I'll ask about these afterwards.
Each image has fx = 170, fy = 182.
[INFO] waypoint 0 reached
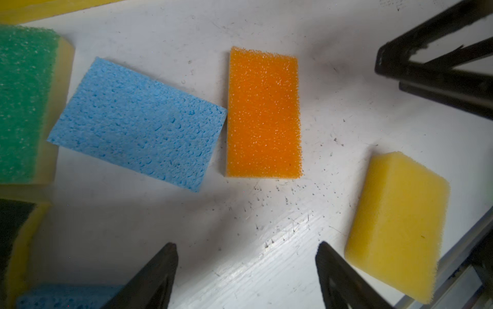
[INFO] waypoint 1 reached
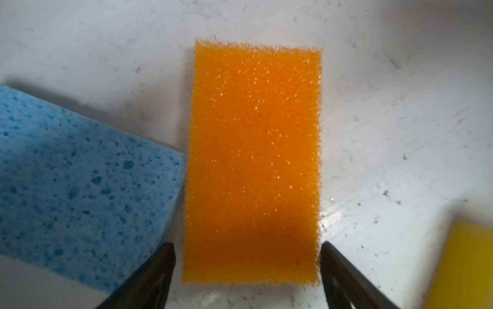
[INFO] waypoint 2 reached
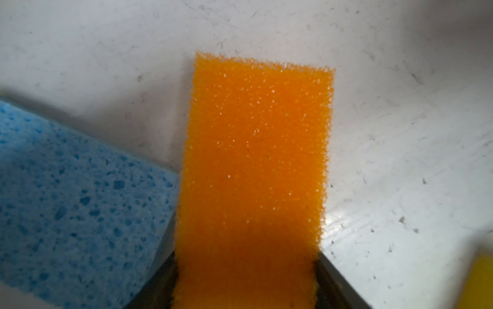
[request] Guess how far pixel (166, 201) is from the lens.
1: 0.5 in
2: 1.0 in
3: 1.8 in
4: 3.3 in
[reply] 4: 3.3 in
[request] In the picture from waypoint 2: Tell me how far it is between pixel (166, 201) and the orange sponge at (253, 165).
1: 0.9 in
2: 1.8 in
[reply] 2: 1.8 in
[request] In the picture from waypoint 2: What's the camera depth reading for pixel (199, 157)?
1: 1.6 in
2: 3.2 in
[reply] 2: 3.2 in
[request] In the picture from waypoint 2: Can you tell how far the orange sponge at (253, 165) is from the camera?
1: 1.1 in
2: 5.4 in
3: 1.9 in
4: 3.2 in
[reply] 4: 3.2 in
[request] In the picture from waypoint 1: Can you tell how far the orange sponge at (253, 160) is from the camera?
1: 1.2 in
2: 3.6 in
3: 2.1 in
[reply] 2: 3.6 in
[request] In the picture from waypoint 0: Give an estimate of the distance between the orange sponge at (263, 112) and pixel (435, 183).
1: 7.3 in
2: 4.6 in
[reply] 1: 7.3 in
